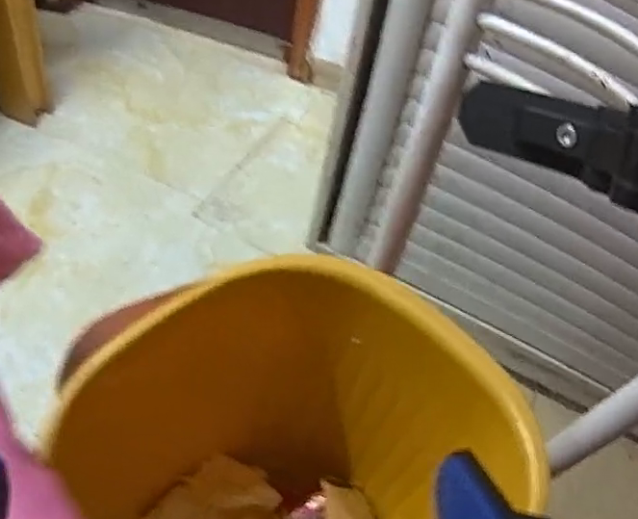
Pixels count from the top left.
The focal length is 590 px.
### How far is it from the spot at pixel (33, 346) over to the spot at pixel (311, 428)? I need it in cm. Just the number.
72.2

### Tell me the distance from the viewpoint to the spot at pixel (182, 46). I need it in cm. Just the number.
163.3

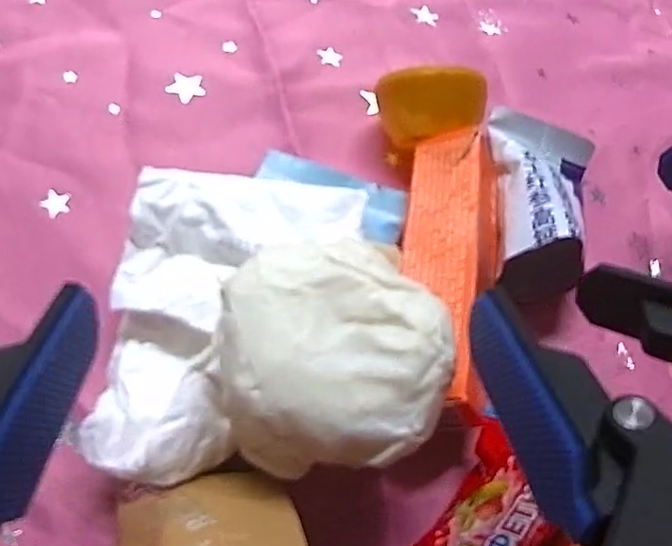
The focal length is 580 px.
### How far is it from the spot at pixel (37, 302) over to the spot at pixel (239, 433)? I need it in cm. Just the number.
8.6

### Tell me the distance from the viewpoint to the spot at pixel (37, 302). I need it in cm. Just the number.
16.5

